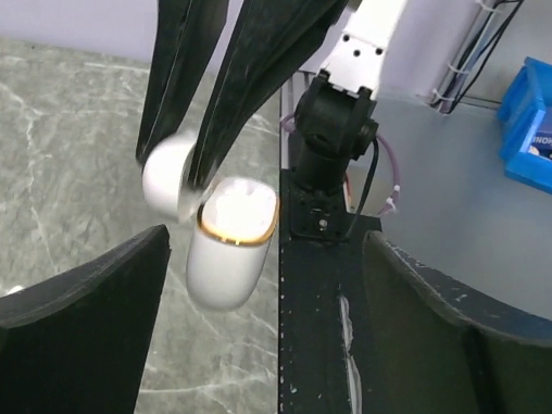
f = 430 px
From the viewpoint of this photo, the spot at pixel (290, 343) is 39.7 cm away.
From the viewpoint of this photo, the spot at pixel (485, 109) is 79.0 cm away.
From the viewpoint of this photo, the spot at pixel (42, 225) is 43.6 cm away.
From the viewpoint of this photo, the spot at pixel (142, 227) is 45.7 cm away.
From the viewpoint of this photo, the spot at pixel (263, 412) is 35.3 cm away.
